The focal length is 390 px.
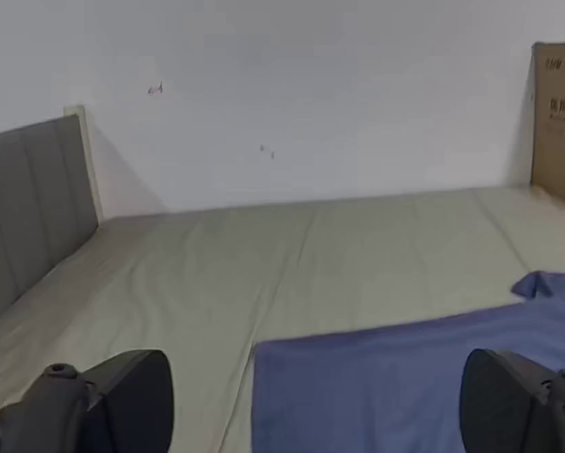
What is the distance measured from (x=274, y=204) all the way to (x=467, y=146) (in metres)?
0.662

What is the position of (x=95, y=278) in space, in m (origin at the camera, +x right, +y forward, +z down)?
(-0.419, 0.813, 0.123)

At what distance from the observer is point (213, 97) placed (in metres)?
1.115

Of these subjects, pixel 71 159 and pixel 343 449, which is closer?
pixel 343 449

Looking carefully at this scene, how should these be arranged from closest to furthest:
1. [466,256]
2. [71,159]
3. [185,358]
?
[185,358]
[466,256]
[71,159]

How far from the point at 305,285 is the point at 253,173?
559 millimetres

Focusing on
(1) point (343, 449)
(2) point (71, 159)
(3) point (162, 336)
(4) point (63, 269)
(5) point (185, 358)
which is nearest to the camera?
(1) point (343, 449)

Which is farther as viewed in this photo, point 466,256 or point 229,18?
point 229,18

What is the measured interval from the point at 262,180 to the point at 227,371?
0.768 m

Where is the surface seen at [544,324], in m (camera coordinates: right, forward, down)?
(0.399, 0.502, 0.161)

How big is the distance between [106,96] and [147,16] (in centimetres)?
28.3

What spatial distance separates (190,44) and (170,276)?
2.269 feet

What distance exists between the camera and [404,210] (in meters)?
1.056

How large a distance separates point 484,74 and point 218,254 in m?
0.986

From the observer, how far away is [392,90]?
1106 mm

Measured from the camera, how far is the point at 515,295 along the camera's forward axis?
0.597m

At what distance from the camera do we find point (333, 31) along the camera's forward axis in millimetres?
1042

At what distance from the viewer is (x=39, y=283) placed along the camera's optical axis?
808 millimetres

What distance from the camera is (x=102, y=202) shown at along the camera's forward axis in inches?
48.45

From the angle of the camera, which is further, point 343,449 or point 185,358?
point 185,358

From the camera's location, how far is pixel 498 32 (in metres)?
1.022

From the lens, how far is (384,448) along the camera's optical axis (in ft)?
1.223

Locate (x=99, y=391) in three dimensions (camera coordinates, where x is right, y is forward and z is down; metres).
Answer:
(-0.041, 0.077, 0.037)
